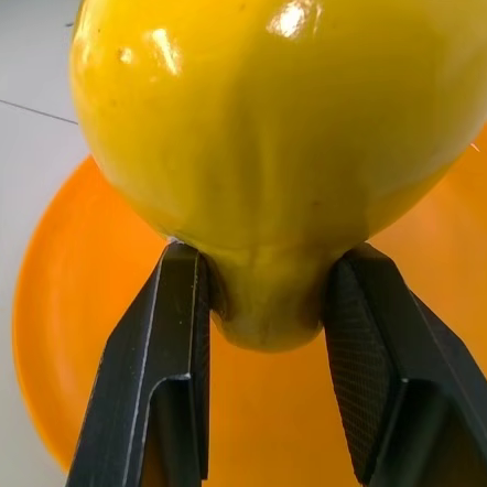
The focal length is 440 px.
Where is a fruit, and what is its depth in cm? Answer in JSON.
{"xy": [271, 104], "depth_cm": 5.3}
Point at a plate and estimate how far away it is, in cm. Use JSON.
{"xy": [472, 249], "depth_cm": 15.6}
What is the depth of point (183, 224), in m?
0.068
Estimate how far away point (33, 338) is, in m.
0.169
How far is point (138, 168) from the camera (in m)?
0.063
